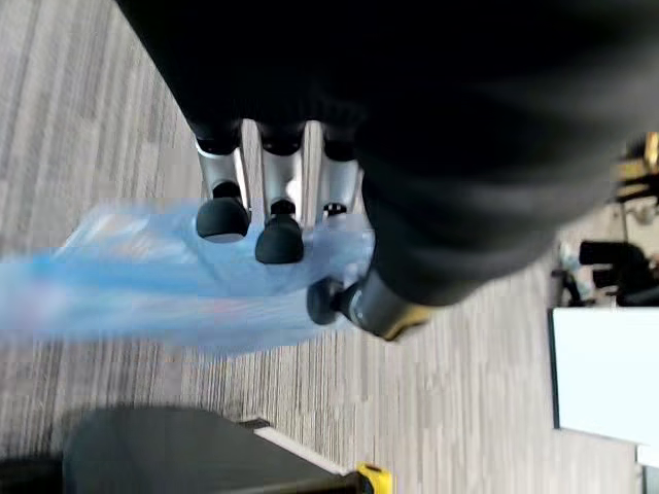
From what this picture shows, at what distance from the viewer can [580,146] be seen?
0.050 meters

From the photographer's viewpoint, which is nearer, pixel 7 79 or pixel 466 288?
pixel 466 288

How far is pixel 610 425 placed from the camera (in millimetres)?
1433

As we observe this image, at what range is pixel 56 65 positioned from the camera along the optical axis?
0.455m

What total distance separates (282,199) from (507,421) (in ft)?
4.810

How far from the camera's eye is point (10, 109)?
423 mm

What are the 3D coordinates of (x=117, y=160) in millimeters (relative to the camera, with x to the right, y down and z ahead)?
(-335, -161, 495)

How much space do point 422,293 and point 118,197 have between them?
1.816 feet

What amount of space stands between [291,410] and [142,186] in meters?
0.512

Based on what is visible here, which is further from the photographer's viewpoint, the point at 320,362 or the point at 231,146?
the point at 320,362

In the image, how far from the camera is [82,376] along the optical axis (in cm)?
45.5

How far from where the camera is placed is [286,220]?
14.7cm

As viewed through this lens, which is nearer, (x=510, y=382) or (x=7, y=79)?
(x=7, y=79)

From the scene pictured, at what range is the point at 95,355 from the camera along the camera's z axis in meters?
0.465

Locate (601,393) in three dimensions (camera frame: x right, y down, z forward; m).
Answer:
(1.220, 0.593, 1.481)

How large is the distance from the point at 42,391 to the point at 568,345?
196.0 centimetres

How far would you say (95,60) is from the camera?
484mm
